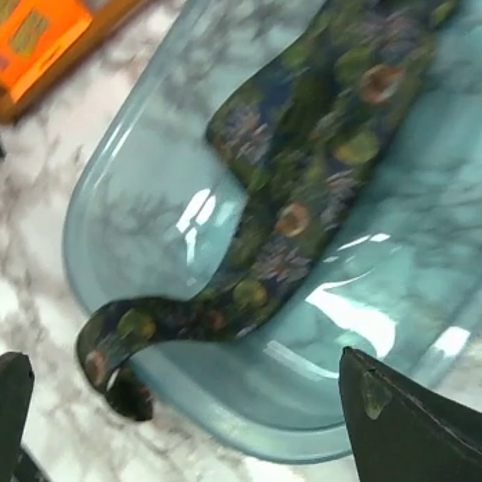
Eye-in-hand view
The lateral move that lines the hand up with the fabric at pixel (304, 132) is 6.6 centimetres right.
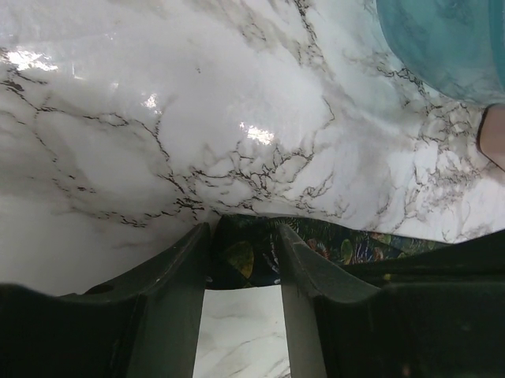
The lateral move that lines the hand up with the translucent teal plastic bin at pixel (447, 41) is 10.0 centimetres right.
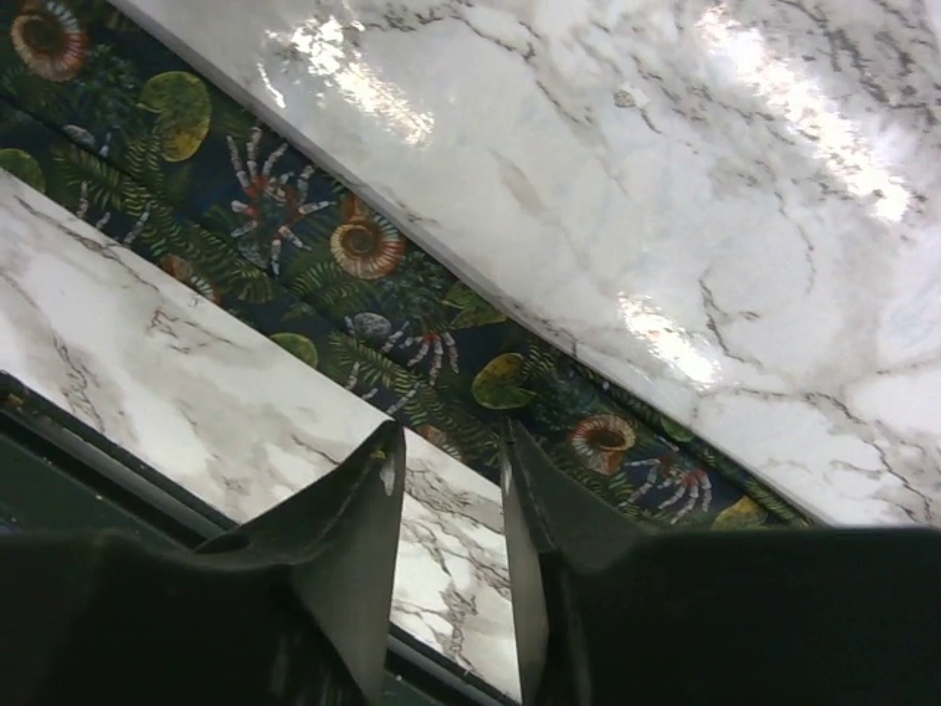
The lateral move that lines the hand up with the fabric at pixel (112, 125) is 8.8 centimetres left.
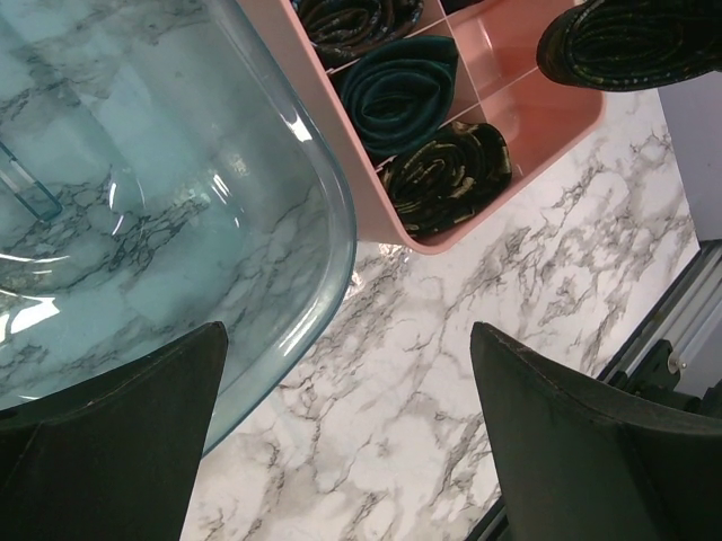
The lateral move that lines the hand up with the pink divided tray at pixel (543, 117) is 16.8 centimetres right.
